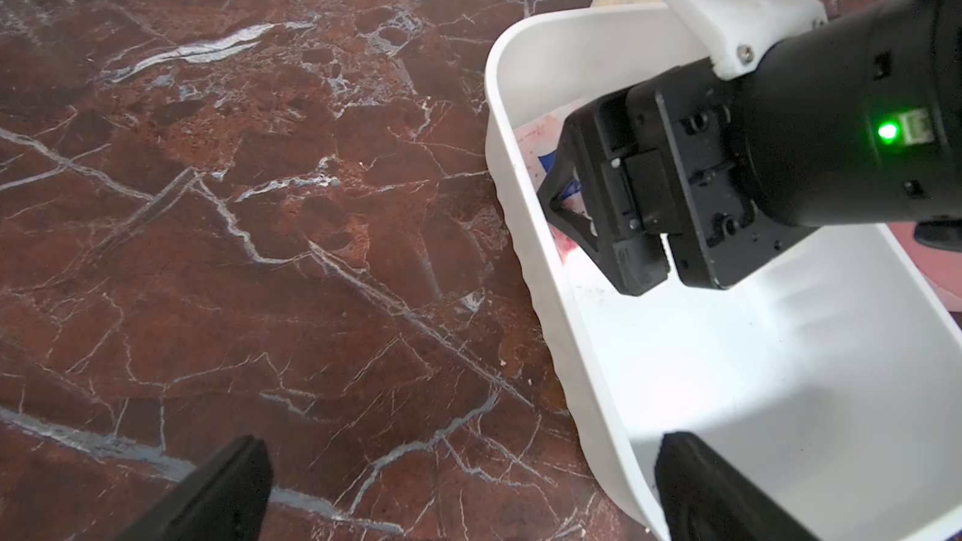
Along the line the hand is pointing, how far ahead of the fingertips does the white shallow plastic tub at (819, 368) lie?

Approx. 9.9 cm

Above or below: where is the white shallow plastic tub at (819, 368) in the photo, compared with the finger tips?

Above

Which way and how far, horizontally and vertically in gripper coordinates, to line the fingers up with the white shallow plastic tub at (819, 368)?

Right: 19.1 cm / down: 7.6 cm

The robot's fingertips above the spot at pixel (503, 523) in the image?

Yes

